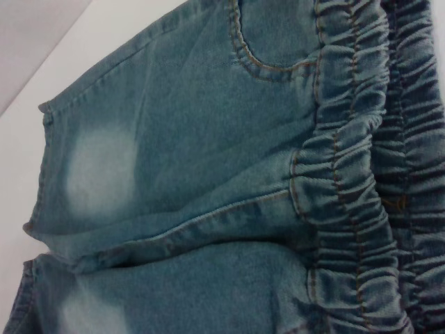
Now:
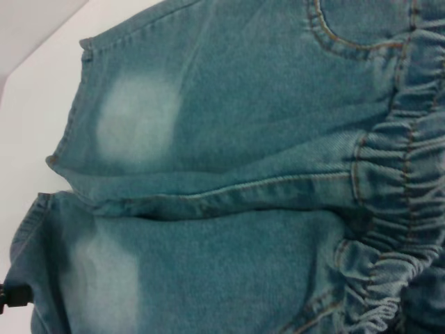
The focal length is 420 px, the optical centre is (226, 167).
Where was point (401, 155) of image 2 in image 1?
[329, 165]
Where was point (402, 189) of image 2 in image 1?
[337, 197]
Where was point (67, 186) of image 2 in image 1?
[46, 250]
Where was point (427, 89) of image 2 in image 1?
[343, 99]
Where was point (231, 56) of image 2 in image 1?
[175, 96]
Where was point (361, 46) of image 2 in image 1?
[284, 69]
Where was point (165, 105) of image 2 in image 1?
[124, 153]
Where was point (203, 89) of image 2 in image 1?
[155, 132]
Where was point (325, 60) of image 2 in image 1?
[255, 87]
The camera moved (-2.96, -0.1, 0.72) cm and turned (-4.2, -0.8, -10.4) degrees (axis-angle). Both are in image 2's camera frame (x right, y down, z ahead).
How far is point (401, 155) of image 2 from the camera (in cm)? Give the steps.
Same point in image 1: (329, 165)
Lens distortion: small
Corrected for the turn = (329, 165) rotated by (4.2, 0.8, 10.4) degrees = (337, 154)
Shift in x = 337 - 401 = -64 px
Pixels from centre = 337 - 226 = 111 px
Depth = (focal length · move right - pixels from centre · move ahead) / shift = (420 · (-2.96) - 111 · 0.72) / (-64) = (-1243.2 - 79.92) / (-64) = -1323.12 / (-64) = 20.7 cm
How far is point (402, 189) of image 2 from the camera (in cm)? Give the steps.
Same point in image 1: (337, 197)
Lens distortion: small
Corrected for the turn = (337, 197) rotated by (4.2, 0.8, 10.4) degrees = (338, 186)
Shift in x = 338 - 402 = -64 px
Pixels from centre = 338 - 226 = 112 px
Depth = (focal length · move right - pixels from centre · move ahead) / shift = (420 · (-2.96) - 112 · 0.72) / (-64) = (-1243.2 - 80.64) / (-64) = -1323.84 / (-64) = 20.7 cm
